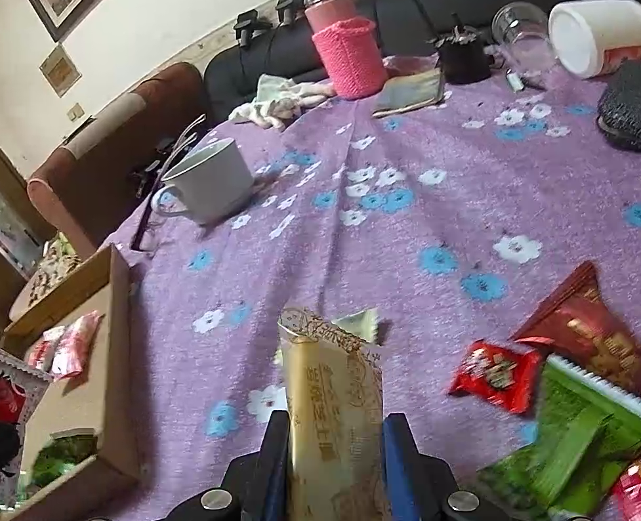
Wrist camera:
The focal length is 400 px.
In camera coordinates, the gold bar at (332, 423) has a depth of 104 mm.
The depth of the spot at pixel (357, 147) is 389 mm.
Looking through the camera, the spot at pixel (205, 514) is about 68 mm away.
